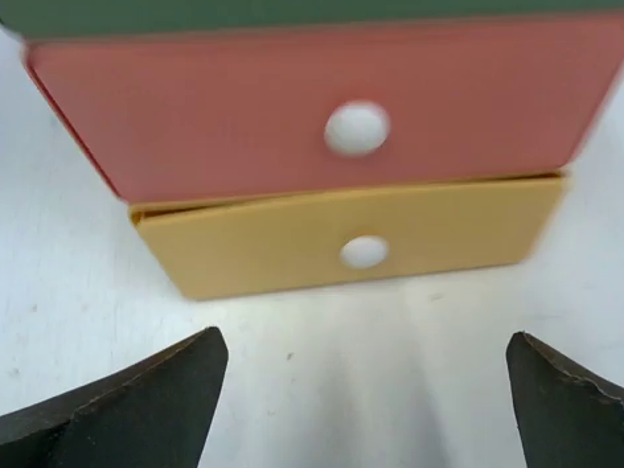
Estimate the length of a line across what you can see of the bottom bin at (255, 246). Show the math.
Actual size ~ 17.8 cm
Edge pixels: (154, 254), (546, 222)
Size in pixels = sqrt((546 - 154)**2 + (254 - 222)**2) = 393 px
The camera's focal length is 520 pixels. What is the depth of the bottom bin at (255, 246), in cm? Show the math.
Depth = focal length * actual size / size in pixels = 520 * 17.8 / 393 = 23.6 cm
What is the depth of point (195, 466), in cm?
13.0
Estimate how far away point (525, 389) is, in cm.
13.5
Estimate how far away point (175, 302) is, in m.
0.271
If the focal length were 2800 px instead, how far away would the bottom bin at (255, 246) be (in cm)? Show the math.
Depth = focal length * actual size / size in pixels = 2800 * 17.8 / 393 = 126.8 cm
